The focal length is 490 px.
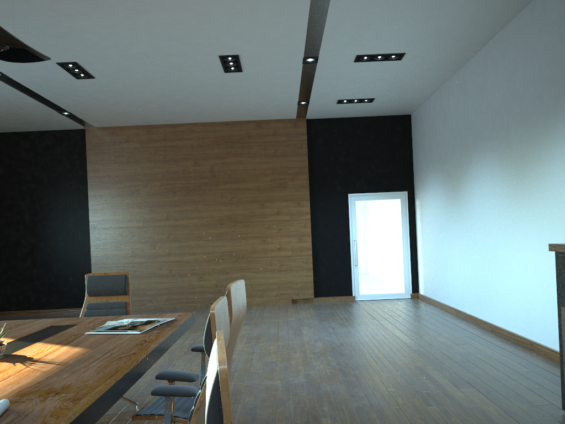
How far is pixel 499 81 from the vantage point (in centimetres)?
595

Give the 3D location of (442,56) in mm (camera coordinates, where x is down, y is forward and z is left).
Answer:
(-2418, 6644, -2179)

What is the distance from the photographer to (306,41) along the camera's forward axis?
592cm

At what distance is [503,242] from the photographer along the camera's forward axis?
6.02 m

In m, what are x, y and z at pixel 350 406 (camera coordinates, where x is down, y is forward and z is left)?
(1.36, 3.88, -0.54)

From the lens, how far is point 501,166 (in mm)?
5975

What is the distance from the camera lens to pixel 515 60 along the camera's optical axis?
5.53 metres

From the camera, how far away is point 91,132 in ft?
32.1

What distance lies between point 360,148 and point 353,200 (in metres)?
1.05

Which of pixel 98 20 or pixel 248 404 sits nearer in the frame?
pixel 248 404

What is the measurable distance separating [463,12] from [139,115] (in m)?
5.94

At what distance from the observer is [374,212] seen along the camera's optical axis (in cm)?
992

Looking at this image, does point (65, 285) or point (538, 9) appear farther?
point (65, 285)

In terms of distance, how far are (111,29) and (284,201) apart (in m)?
5.09

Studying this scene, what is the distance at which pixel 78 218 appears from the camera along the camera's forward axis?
988 cm

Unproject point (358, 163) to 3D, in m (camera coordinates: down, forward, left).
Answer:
(-1.45, 9.89, -1.55)

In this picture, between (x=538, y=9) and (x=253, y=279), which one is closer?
(x=538, y=9)

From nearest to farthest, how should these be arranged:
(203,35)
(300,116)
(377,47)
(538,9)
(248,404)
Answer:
1. (248,404)
2. (538,9)
3. (203,35)
4. (377,47)
5. (300,116)

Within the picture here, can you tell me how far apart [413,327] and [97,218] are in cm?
645

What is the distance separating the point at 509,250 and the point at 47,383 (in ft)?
17.5

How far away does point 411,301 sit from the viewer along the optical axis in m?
9.48

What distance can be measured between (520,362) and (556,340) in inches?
17.6

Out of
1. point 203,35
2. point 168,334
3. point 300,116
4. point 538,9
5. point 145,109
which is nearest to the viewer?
point 168,334
